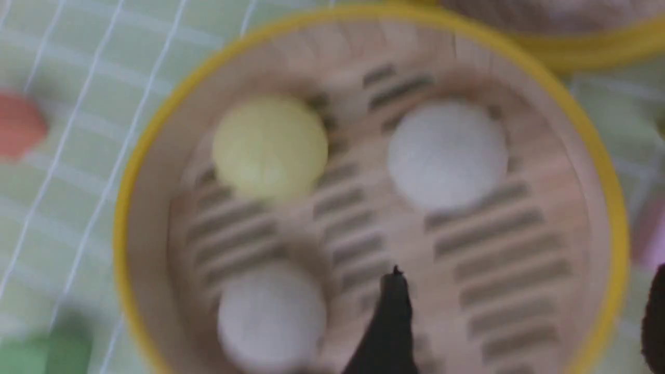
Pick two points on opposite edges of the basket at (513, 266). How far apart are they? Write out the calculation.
Actual size ≈ 21.8 cm
Edges: (120, 189), (620, 189)
Size in pixels = 620 - 120 = 500 px
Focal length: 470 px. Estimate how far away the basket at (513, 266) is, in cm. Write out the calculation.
Depth = focal length × actual size / size in pixels = 470 × 21.8 / 500 = 20.5 cm
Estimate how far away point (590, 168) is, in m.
0.181
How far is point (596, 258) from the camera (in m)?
0.185
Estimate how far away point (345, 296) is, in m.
0.232
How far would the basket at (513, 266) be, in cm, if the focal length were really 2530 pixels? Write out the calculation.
Depth = focal length × actual size / size in pixels = 2530 × 21.8 / 500 = 110.3 cm
